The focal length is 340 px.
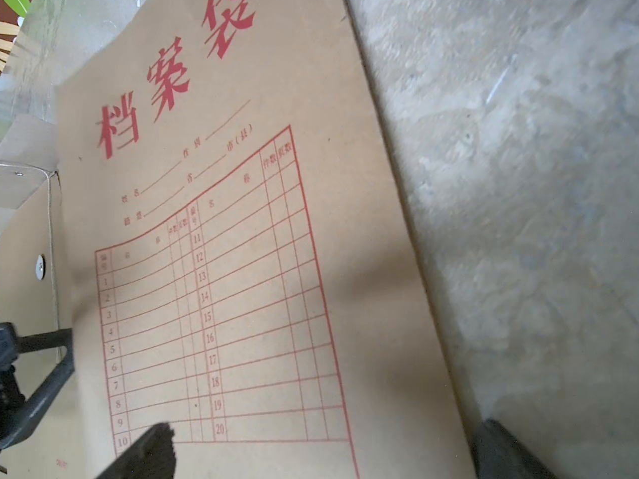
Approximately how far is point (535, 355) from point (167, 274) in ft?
0.59

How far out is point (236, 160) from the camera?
0.17m

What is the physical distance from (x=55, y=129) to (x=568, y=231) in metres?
0.36

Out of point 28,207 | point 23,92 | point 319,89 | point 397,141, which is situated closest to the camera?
point 397,141

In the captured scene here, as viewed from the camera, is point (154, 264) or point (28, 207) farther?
point (28, 207)

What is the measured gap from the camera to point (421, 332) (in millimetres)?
105

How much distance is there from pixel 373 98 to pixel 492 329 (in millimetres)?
82

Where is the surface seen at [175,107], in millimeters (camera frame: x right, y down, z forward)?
(-85, -73, 203)

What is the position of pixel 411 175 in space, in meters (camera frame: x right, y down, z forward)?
(0.031, -0.020, 0.113)

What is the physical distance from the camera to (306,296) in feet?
0.44

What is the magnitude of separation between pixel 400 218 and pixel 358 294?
0.095ft

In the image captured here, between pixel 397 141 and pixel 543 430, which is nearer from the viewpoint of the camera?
pixel 543 430

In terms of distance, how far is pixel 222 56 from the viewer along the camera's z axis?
179 millimetres

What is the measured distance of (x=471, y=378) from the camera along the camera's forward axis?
0.318ft

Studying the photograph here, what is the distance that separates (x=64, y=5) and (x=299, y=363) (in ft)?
1.46

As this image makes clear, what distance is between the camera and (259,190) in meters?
0.15

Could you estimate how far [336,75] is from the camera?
13.3cm

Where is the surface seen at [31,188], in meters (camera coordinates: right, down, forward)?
(-0.324, -0.054, 0.384)

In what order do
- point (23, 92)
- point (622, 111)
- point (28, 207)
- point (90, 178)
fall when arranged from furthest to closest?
point (23, 92) → point (28, 207) → point (90, 178) → point (622, 111)

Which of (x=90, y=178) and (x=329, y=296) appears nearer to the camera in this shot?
(x=329, y=296)

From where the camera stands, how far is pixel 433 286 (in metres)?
0.11

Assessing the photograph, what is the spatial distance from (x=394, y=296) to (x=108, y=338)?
0.21m

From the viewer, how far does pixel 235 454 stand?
0.515 feet
